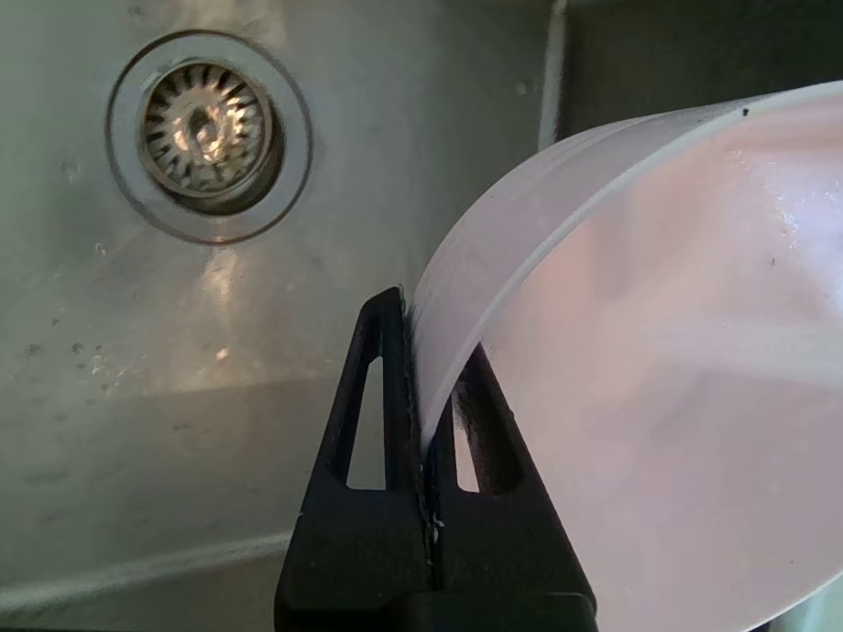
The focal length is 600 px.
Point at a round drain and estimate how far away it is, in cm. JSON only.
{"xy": [209, 117], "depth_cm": 35.2}
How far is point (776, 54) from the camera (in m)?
0.297
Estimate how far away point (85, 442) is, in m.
0.355
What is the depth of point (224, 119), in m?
0.355
